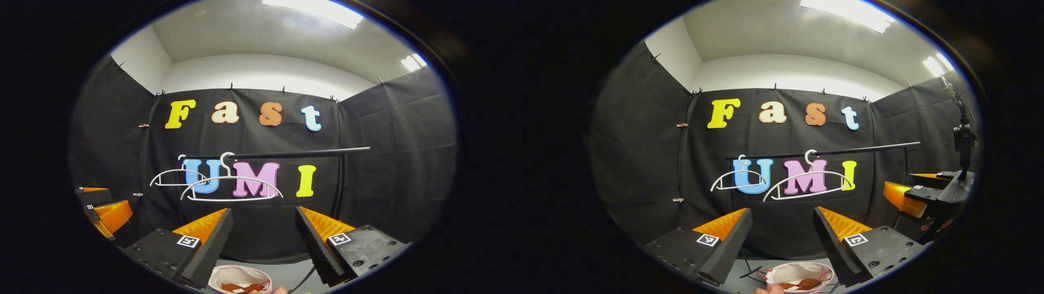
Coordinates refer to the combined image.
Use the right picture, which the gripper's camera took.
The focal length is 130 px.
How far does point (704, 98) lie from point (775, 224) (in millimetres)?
1505

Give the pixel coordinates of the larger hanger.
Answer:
[807, 181]

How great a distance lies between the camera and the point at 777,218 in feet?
2.914

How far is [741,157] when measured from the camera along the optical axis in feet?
2.269

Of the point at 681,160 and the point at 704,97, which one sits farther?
the point at 704,97

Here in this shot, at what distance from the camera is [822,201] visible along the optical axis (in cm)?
94.4

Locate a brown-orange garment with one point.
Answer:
(804, 283)

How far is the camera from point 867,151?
38.6cm

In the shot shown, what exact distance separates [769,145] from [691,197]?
2.806 feet

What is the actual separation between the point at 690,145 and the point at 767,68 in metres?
1.685

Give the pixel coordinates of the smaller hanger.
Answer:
(737,180)

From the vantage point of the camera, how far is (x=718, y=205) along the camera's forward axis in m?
0.879

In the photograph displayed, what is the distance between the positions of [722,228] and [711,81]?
2.262 meters

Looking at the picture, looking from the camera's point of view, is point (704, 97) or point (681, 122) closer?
point (681, 122)

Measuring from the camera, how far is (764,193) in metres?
0.936

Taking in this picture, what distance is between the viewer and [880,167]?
3.321ft

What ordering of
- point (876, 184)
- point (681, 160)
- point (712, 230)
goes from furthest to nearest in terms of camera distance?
1. point (876, 184)
2. point (681, 160)
3. point (712, 230)

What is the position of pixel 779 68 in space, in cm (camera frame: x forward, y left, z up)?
(166.8, 4.6, 143.1)

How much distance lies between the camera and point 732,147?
1.014m

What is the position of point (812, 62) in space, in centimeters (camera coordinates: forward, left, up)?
(173.1, -51.8, 169.2)
